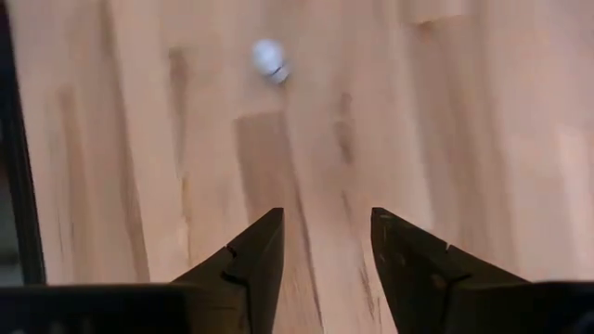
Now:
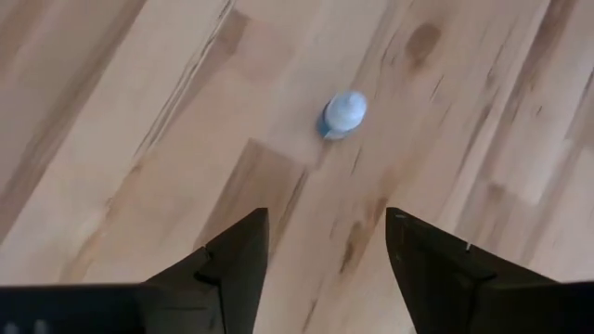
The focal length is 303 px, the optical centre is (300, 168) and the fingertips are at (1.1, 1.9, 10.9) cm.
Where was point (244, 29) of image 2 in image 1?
[184, 57]
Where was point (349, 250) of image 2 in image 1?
[344, 146]
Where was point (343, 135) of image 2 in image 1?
[286, 74]
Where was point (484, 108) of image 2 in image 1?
out of view
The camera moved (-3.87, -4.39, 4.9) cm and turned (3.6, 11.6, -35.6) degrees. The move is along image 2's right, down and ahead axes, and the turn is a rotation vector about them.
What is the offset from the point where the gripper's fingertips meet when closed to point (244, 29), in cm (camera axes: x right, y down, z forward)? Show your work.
In image 1: (184, 57)
Lens distortion: small
With the camera's turn undone = (184, 57) rotated by (-3.6, -11.6, 35.6) degrees = (204, 2)
Shift in x = 204 - 244 = -40 px
Pixels from centre = 204 - 300 = -96 px
Depth = (focal length × move right - pixels from centre × move ahead) / shift = (303 × (-3.87) - (-96) × 4.9) / (-40) = (-1172.61 - (-470.4)) / (-40) = -702.21 / (-40) = 17.6 cm
Right of the camera = (x - centre x) × depth / focal length = (244 - 300) × 17.6 / 303 = -3.3 cm
Down from the camera = (y - centre y) × depth / focal length = (29 - 168) × 17.6 / 303 = -8.1 cm
From the fingertips = (right, down, depth) - fingertips = (-3.3, -8.1, 17.6) - (1.1, 1.9, 10.9) = (-4.4, -10.0, 6.7) cm
Between the fingers? no
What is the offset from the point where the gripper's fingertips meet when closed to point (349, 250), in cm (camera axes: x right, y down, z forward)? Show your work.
In image 1: (344, 146)
Lens distortion: small
With the camera's turn undone = (344, 146) rotated by (-3.6, -11.6, 35.6) degrees = (285, 175)
Shift in y = 175 - 250 = -75 px
Pixels from centre = 175 - 168 = 7 px
Depth = (focal length × move down - pixels from centre × move ahead) / shift = (303 × (-4.39) - 7 × 4.9) / (-75) = (-1330.17 - 34.3) / (-75) = -1364.47 / (-75) = 18.2 cm
Right of the camera = (x - centre x) × depth / focal length = (349 - 300) × 18.2 / 303 = 2.9 cm
Down from the camera = (y - centre y) × depth / focal length = (250 - 168) × 18.2 / 303 = 4.9 cm
From the fingertips = (right, down, depth) - fingertips = (2.9, 4.9, 18.2) - (1.1, 1.9, 10.9) = (1.8, 3.0, 7.3) cm
Between the fingers? no
